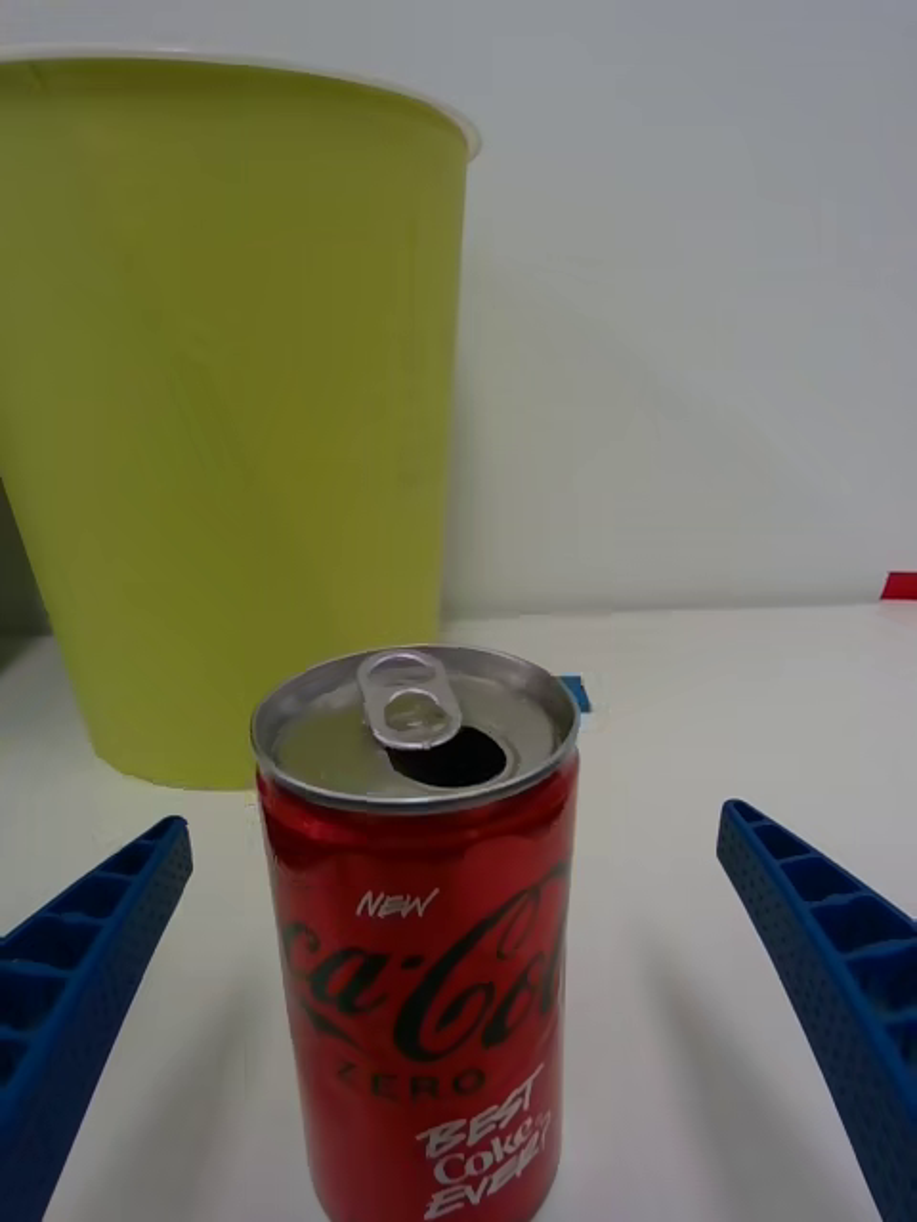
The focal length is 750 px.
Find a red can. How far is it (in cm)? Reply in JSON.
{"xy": [423, 936], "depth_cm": 10.4}
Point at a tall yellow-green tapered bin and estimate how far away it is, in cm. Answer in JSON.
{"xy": [230, 422], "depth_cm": 23.0}
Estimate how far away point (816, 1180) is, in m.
0.151
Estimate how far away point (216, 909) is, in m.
0.225
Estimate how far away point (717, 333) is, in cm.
39.7
